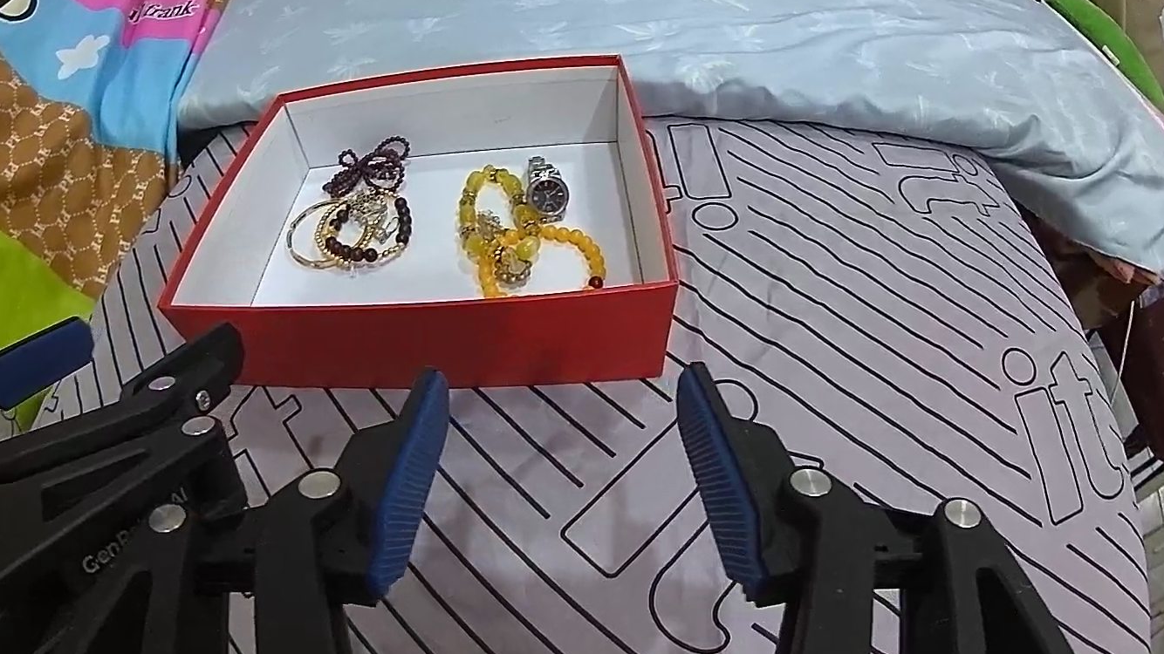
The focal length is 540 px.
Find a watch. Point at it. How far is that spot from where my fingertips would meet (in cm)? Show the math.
Where the fingertips would meet: pixel (564, 395), depth ~ 12.9 cm
Watch: pixel (547, 190), depth ~ 30.1 cm
Ahead = object depth - fingertip depth = 30.1 - 12.9 = 17.2 cm
Right of the fingertips ~ -0.8 cm
Down from the fingertips ~ -6.8 cm
Distance = sqrt(ahead**2 + right**2 + down**2) = sqrt(17.2**2 + (-0.8)**2 + (-6.8)**2) = 18.5 cm
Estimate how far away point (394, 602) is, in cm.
17.3
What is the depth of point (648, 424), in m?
0.222
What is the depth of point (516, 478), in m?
0.209
